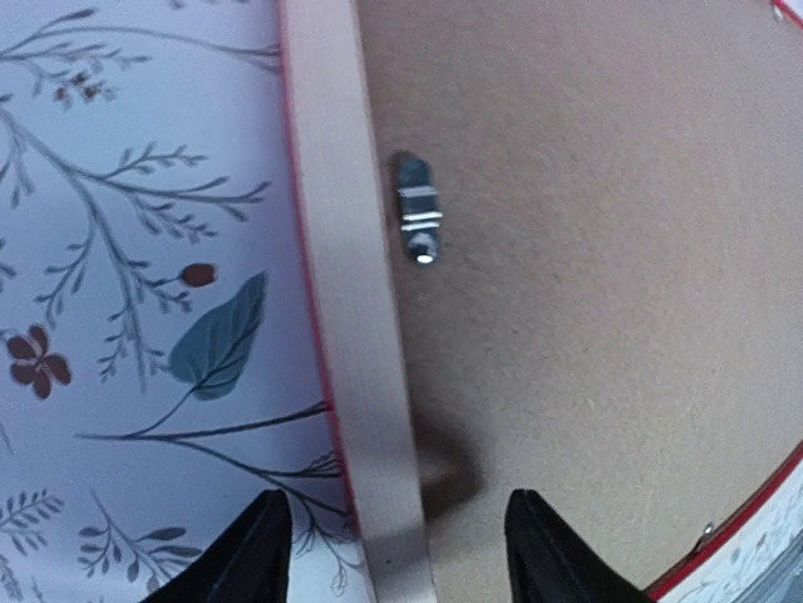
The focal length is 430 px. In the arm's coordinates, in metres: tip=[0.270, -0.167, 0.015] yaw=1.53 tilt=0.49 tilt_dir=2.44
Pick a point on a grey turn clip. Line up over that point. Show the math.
Grey turn clip: at (422, 214)
Where the gripper would land: (399, 512)
Error right in the image ≈ 0.006 m
Error up in the image ≈ 0.069 m
Image right, in the arm's axes = (cos(yaw), sin(yaw)) = (cos(1.53), sin(1.53)) = (0.041, 0.999)
Image up, in the arm's axes = (-sin(yaw), cos(yaw)) = (-0.999, 0.041)
Move = error right · image right + error up · image up = 0.006 · (0.041, 0.999) + 0.069 · (-0.999, 0.041) = (-0.069, 0.009) m
Goal = tip + move = (0.270, -0.167) + (-0.069, 0.009) = (0.201, -0.158) m
Distance to move = √((-0.069)² + 0.009²) = 0.070 m
Lined up already (within 0.02 m)? 0.070 ≥ 0.02, so no
